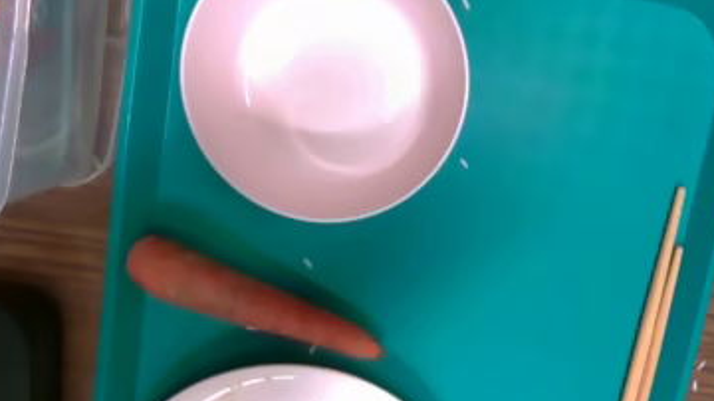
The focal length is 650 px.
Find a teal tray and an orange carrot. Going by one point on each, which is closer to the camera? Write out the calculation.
Teal tray: at (494, 276), depth ≈ 34.2 cm
Orange carrot: at (185, 278), depth ≈ 29.9 cm
Compare the depths: 29.9 < 34.2
Closer: orange carrot
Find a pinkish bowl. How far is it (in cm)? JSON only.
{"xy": [326, 66], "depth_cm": 31.0}
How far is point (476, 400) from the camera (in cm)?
35.4
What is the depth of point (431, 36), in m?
0.29
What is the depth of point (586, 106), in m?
0.33
